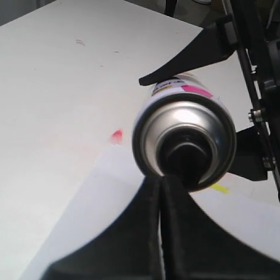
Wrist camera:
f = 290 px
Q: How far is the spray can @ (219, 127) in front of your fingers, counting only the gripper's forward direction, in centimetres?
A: ~4.6 centimetres
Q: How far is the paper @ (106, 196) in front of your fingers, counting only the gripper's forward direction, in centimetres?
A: ~16.9 centimetres
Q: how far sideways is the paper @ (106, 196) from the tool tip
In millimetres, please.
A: left 57 millimetres
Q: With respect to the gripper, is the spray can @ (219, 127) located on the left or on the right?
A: right
